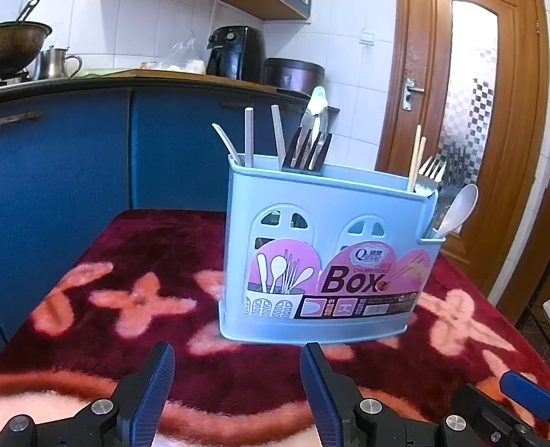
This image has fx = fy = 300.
Operator: Which is further into the scene, the point at (15, 141) or the point at (420, 118)?
a. the point at (420, 118)
b. the point at (15, 141)
Robot: a
Operator: Work out how far the point at (15, 141) is from the point at (109, 240).
a. 46.1 centimetres
b. 27.2 centimetres
Robot: b
Operator: Camera-to-point at (4, 381) range?
a. 12.1 centimetres
b. 18.5 centimetres
Robot: a
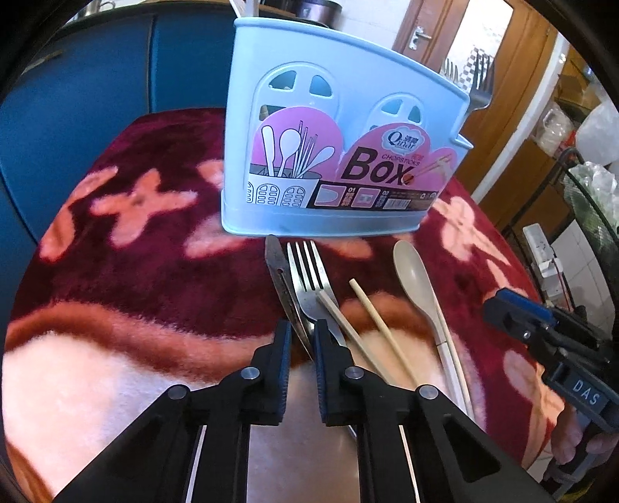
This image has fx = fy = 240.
Operator: Which is further into the scene, the point at (212, 286) or the point at (188, 199)?
a. the point at (212, 286)
b. the point at (188, 199)
Robot: b
Operator: Work out how far the point at (387, 387) is from the point at (212, 286).
a. 22.5 centimetres
b. 7.2 centimetres
c. 15.4 centimetres
d. 10.6 centimetres
Robot: d
Operator: Camera-to-point at (146, 274) range?
a. 8.8 centimetres
b. 12.3 centimetres
Robot: b
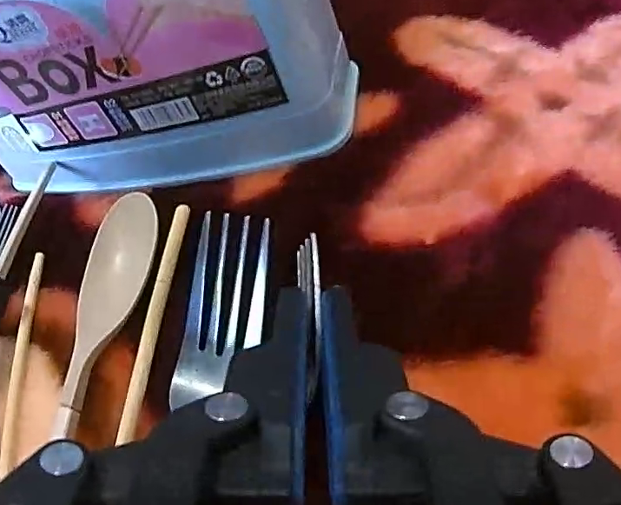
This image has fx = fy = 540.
Operator: Which is further into the scene, the point at (418, 13) or the point at (214, 289)?
a. the point at (418, 13)
b. the point at (214, 289)
Robot: a
Operator: Work out how far the point at (418, 13) is from the point at (188, 235).
a. 59.9 centimetres
b. 7.8 centimetres
c. 30.4 centimetres
d. 15.4 centimetres
Robot: d
Operator: Camera-to-point at (597, 188) range?
a. 15.0 centimetres
b. 23.7 centimetres
c. 9.5 centimetres
Robot: a
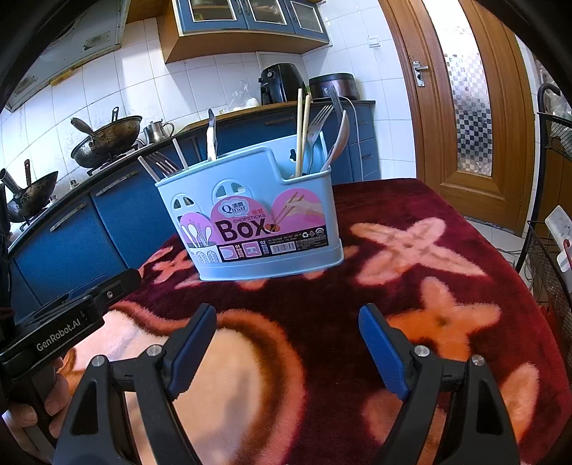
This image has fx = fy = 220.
Operator: Which is further into the scene, the point at (464, 342) or the point at (119, 211)?
a. the point at (464, 342)
b. the point at (119, 211)
Robot: b
Operator: Work out how far the point at (247, 308) is from the point at (412, 374).
a. 16.4 centimetres
b. 10.0 centimetres
Robot: a
Operator: Camera-to-point at (307, 78) range?
a. 138.9 centimetres
b. 80.9 centimetres
c. 27.5 centimetres
d. 47.1 centimetres
Robot: a
